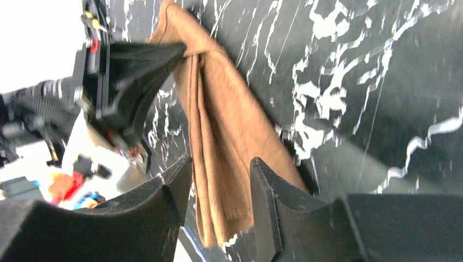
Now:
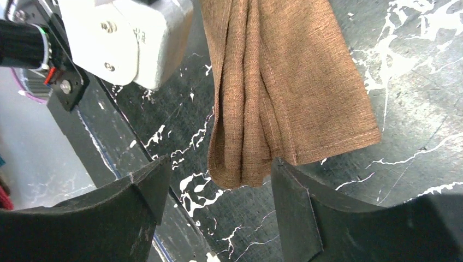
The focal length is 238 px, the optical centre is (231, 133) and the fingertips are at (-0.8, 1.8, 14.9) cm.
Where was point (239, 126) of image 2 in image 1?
[206, 204]
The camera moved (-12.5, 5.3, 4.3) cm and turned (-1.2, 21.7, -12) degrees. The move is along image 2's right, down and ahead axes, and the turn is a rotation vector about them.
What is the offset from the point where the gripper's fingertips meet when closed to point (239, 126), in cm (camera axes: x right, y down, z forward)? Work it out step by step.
Same point in image 1: (206, 204)
Lens distortion: small
Without the rotation = (206, 204) rotated by (1.2, -21.7, 12) degrees = (91, 190)
Disparity in x = 91 − 239 = -148 px
Pixels from centre = 91 − 231 = -140 px
Depth = (focal length × move right − pixels from centre × move ahead) / disparity = (238 × (-12.5) − (-140) × 4.3) / (-148) = (-2975 − (-602)) / (-148) = -2373 / (-148) = 16.0 cm
Right of the camera = (x − centre x) × depth / focal length = (239 − 231) × 16.0 / 238 = 0.5 cm
Down from the camera = (y − centre y) × depth / focal length = (126 − 133) × 16.0 / 238 = -0.5 cm
Offset = (right, down, depth) − fingertips = (0.5, -0.5, 16.0) − (-0.8, 1.8, 14.9) = (1.3, -2.3, 1.1) cm
Between the fingers? no
